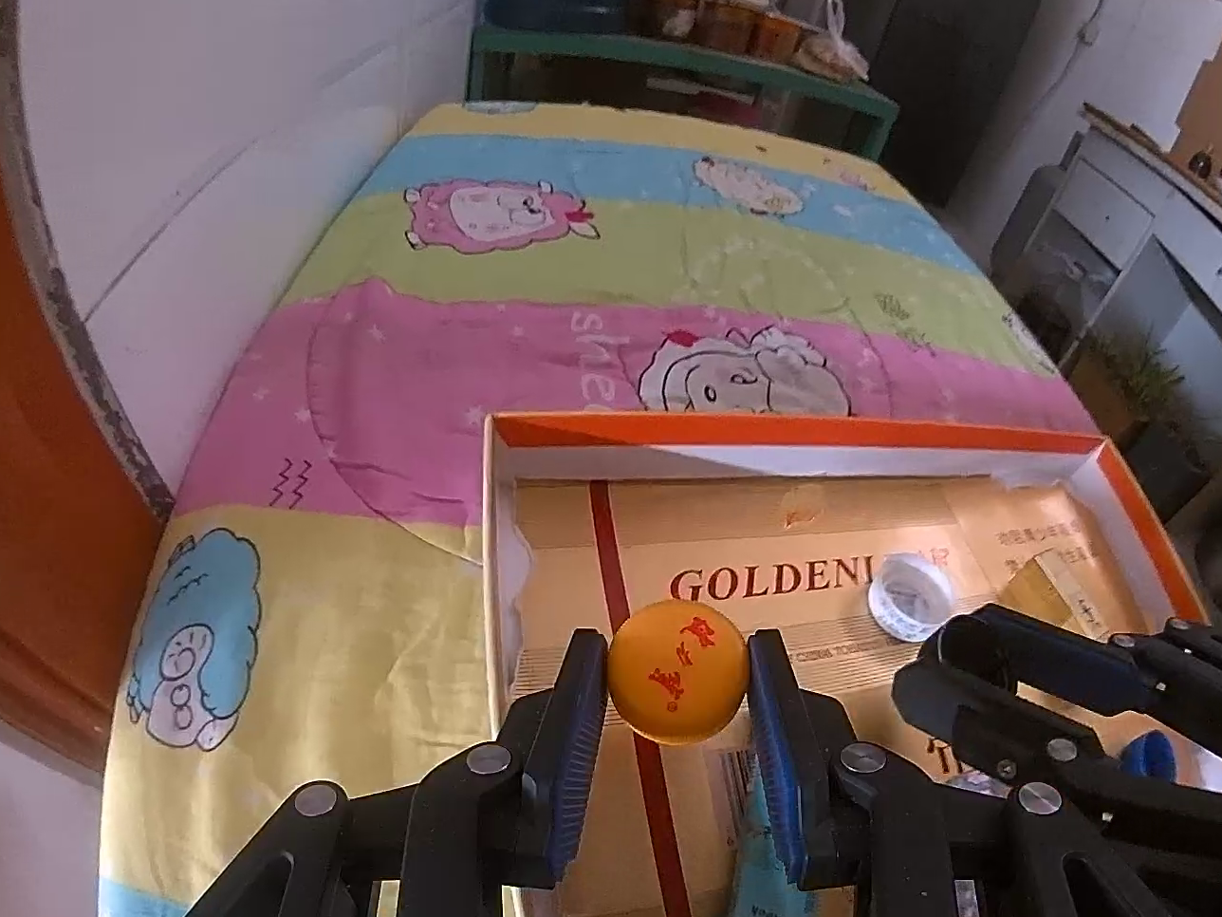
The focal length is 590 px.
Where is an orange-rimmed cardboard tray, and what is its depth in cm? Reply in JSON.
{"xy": [786, 426], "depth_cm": 19.7}
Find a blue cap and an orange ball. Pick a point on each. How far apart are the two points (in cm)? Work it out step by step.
Blue cap: pixel (1148, 757), depth ≈ 15.9 cm
Orange ball: pixel (678, 670), depth ≈ 11.1 cm
Gap across the image ≈ 19.9 cm
Depth gap = 15.9 - 11.1 = 4.8 cm
Distance = sqrt(gap across the image^2 + depth gap^2) = sqrt(19.9^2 + 4.8^2) = 20.5 cm
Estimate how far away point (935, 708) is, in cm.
12.7
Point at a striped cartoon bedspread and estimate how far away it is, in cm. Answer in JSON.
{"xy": [596, 223], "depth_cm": 31.8}
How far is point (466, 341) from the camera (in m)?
0.231
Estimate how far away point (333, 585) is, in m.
0.154
